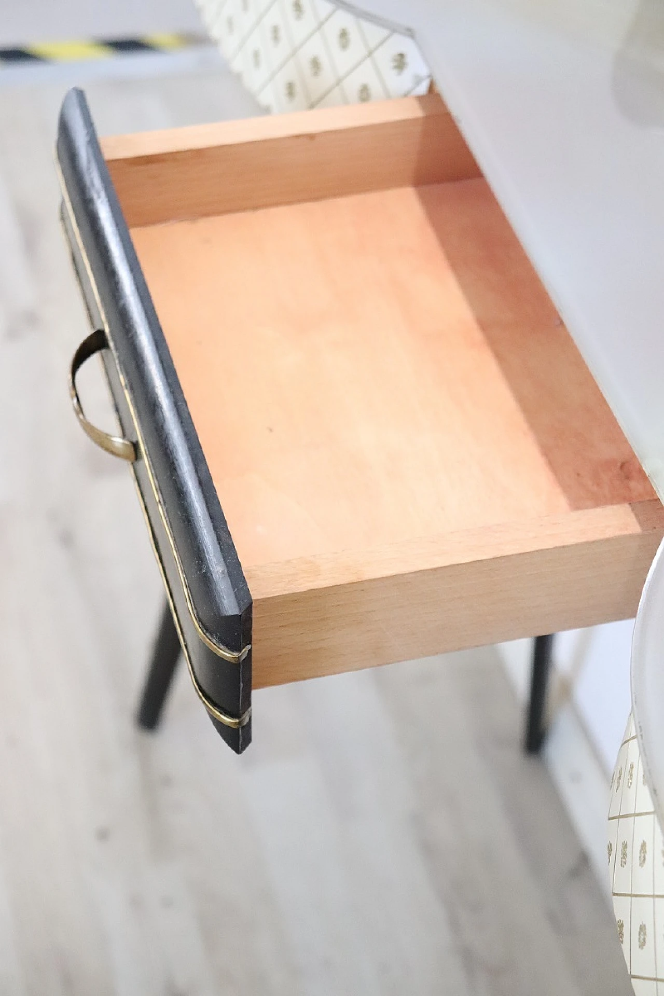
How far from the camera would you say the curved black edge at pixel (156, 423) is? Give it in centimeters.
85.3 centimeters

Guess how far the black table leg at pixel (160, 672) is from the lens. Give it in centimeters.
130.7 centimeters

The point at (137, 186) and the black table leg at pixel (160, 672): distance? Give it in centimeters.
43.9 centimeters

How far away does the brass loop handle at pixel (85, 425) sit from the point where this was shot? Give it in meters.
0.943 meters

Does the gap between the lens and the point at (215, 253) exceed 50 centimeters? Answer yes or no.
yes

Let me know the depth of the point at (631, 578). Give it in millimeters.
907 millimeters

